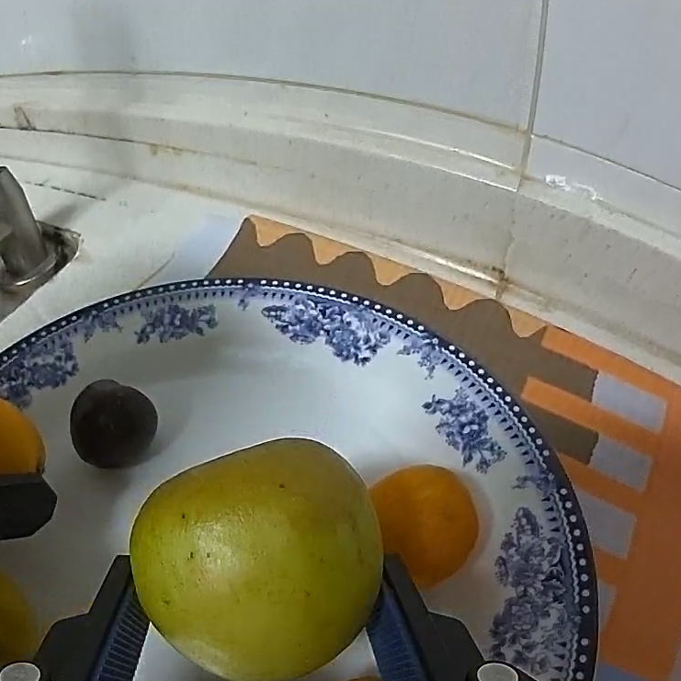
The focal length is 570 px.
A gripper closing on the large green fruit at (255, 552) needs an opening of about 46 millimetres.
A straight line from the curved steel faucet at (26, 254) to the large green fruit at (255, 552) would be 238 millimetres long.
